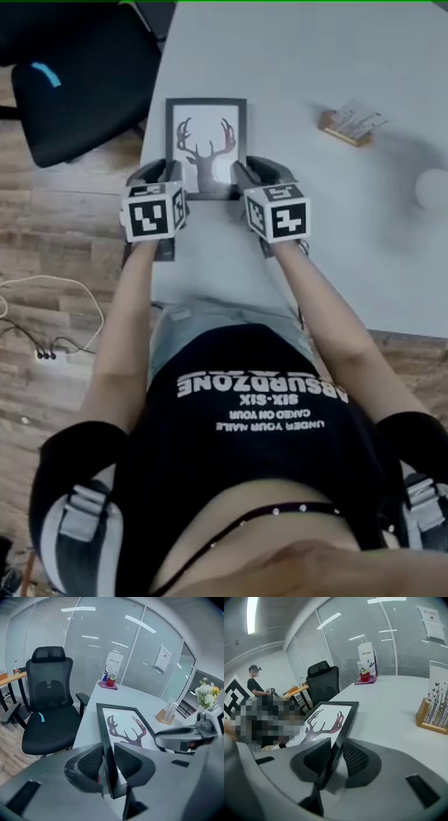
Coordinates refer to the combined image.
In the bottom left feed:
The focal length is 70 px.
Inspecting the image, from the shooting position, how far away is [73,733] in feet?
1.356

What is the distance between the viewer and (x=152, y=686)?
129.5cm

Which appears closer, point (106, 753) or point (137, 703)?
point (106, 753)

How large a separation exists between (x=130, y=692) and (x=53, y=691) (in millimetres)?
786

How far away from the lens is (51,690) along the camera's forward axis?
1.711 ft

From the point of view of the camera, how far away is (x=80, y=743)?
120 millimetres

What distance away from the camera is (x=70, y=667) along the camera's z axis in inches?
23.00

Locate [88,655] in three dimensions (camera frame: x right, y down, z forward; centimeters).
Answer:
(-37.5, -88.8, 87.6)

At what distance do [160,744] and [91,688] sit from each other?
1.292 meters

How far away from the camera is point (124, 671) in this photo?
1077 mm

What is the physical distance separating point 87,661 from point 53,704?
0.877m

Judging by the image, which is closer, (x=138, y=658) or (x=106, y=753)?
(x=106, y=753)

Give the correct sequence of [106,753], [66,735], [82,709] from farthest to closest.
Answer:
[82,709]
[66,735]
[106,753]

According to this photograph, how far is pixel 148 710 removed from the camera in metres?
0.358

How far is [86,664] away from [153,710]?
1184 mm

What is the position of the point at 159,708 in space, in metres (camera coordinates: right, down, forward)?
(0.377, -0.002, 0.466)

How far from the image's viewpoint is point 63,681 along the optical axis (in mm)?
582
